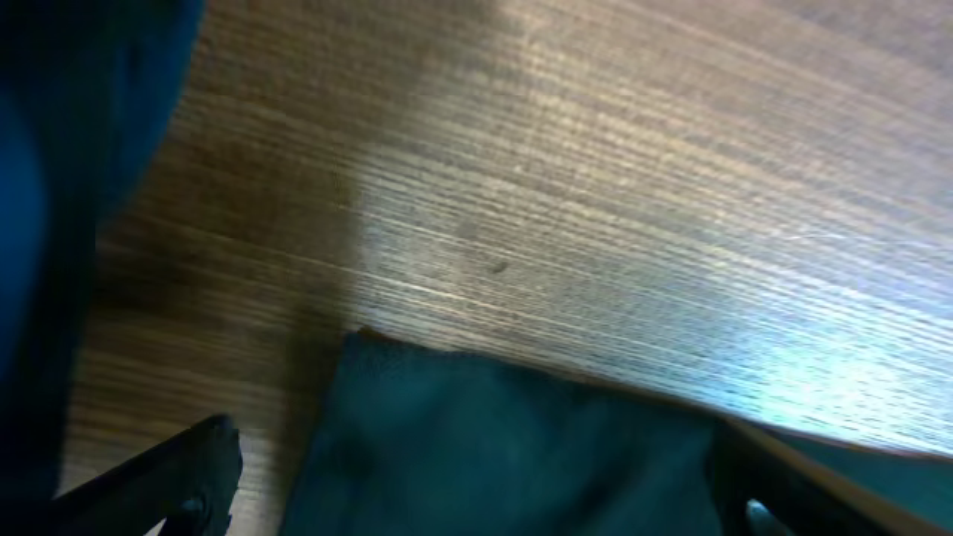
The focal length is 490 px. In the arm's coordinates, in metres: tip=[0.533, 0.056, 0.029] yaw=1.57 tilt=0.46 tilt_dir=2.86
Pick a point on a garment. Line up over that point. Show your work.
Garment: at (468, 445)
Going straight down, the gripper lands at: (454, 388)
Offset right in the image ≈ 0.004 m
Offset up in the image ≈ -0.017 m
Image right, in the arm's axes = (cos(yaw), sin(yaw)) = (cos(1.57), sin(1.57)) = (0.001, 1.000)
Image up, in the arm's axes = (-sin(yaw), cos(yaw)) = (-1.000, 0.001)
Move = offset right × image right + offset up × image up = 0.004 × (0.001, 1.000) + (-0.017) × (-1.000, 0.001) = (0.017, 0.004) m
Target = tip + move = (0.533, 0.056) + (0.017, 0.004) = (0.550, 0.060) m
Distance to move = √(0.017² + 0.004²) = 0.017 m
Lined up to begin with (within 0.02 m)? 0.017 < 0.02, so yes
